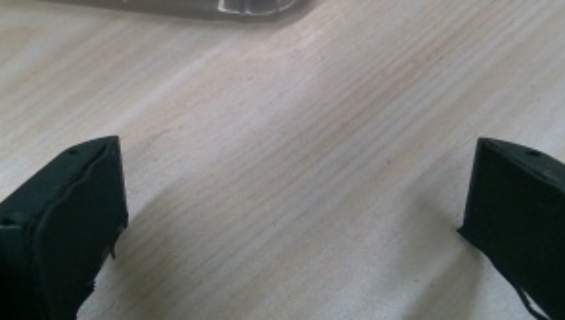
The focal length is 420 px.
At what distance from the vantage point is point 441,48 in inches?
5.11

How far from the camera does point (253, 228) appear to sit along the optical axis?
10.3 centimetres

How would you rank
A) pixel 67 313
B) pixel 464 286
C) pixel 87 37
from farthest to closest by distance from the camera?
pixel 87 37 → pixel 464 286 → pixel 67 313

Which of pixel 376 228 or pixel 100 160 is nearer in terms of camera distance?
pixel 100 160

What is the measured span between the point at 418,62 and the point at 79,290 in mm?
108

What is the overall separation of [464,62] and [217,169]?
0.082 meters

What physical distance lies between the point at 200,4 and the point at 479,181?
0.098 metres

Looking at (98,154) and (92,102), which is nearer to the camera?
(98,154)

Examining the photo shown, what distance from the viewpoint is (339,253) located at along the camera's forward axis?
0.102m

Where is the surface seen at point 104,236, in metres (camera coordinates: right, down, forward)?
(-0.034, 0.015, 0.078)

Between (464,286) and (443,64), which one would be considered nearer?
(464,286)

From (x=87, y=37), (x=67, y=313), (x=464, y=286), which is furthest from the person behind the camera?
(x=87, y=37)

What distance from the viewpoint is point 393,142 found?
11.5 centimetres

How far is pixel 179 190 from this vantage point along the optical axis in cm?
10.6

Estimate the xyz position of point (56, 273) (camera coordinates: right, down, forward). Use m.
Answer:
(-0.035, 0.017, 0.063)

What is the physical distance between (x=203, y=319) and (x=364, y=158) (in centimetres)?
5.7

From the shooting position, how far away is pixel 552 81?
0.415ft

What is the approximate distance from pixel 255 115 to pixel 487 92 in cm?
6.8

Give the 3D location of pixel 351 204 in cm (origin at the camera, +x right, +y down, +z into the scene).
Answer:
(1.7, 1.1, 10.7)

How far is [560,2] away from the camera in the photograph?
0.461 feet

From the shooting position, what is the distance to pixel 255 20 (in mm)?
131

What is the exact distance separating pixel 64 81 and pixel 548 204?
0.122 m

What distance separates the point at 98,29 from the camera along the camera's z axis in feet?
0.416
